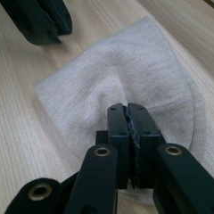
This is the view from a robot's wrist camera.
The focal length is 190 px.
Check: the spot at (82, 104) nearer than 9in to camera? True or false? True.
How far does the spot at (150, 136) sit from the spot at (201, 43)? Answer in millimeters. That's roughly 110mm.
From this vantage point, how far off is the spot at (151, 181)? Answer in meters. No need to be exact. 0.07m or so.
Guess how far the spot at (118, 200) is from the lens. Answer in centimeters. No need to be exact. Around 9cm.
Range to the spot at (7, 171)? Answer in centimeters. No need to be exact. 12cm, roughly.
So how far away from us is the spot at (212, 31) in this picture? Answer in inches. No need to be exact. 6in from the camera.
